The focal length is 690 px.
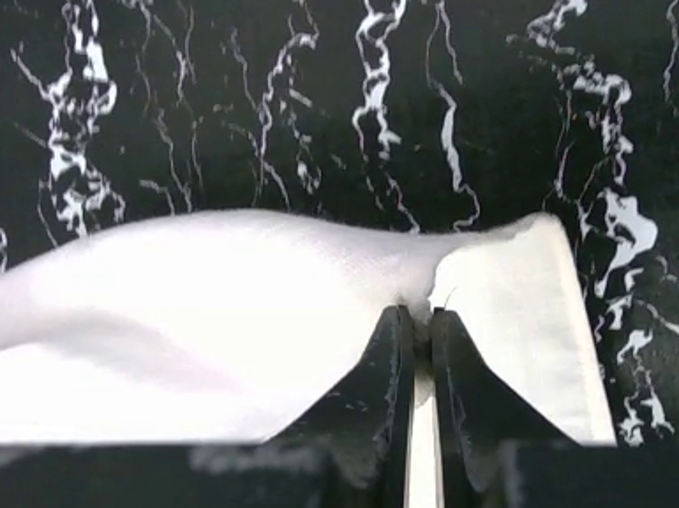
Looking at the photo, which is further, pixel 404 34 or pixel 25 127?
pixel 25 127

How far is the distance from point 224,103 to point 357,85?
8.8 centimetres

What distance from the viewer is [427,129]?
40.1 cm

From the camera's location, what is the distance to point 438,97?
39.9cm

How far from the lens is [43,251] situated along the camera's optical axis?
49.1cm

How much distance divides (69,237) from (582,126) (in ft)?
1.109

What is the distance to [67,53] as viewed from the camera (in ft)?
1.597

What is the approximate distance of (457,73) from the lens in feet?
1.297

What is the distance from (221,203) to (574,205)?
0.710 ft

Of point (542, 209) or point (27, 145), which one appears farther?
point (27, 145)

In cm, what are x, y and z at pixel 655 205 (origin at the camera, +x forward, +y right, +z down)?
(35.7, 17.2, -2.6)

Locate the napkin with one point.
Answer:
(214,313)

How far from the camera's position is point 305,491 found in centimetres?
3.6

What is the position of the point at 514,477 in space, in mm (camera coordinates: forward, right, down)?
(34, 9, 11)

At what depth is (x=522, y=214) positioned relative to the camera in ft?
1.256

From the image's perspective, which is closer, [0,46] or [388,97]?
[388,97]

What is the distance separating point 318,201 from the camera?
424 millimetres

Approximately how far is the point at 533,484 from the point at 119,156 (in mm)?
471
